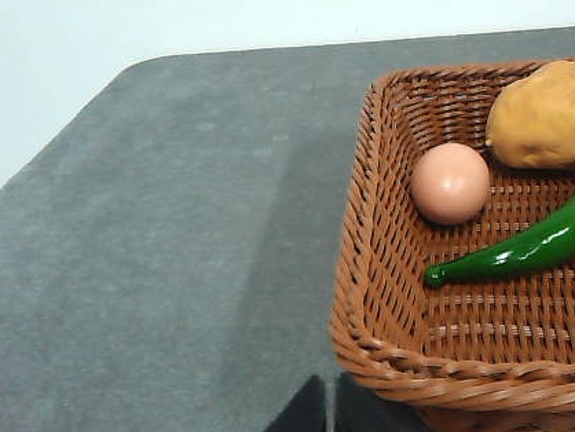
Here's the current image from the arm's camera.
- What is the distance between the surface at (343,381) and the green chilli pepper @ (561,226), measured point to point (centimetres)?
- 22 cm
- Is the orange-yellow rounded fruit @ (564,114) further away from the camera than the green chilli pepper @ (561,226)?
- yes
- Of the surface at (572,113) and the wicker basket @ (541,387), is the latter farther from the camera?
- no
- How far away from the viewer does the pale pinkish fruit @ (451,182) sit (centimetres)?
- 33 cm
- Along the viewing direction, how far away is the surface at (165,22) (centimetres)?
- 72 cm
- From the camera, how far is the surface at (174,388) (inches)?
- 11 in
